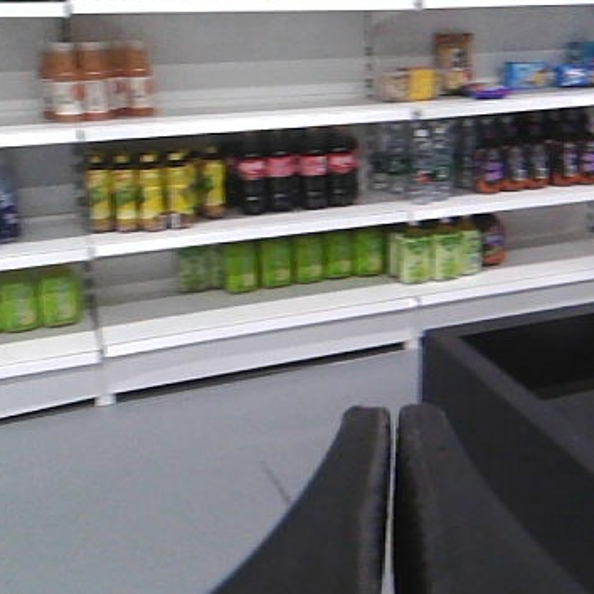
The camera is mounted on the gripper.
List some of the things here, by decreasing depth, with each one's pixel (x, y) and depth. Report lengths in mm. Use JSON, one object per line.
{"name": "dark soda bottle", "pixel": [342, 167], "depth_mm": 2510}
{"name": "dark soda bottle", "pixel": [313, 170], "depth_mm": 2469}
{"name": "dark soda bottle", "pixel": [281, 160], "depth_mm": 2425}
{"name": "dark soda bottle", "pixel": [251, 165], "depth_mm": 2396}
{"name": "orange bottle", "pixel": [93, 59], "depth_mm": 2190}
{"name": "orange bottle", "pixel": [61, 81], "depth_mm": 2164}

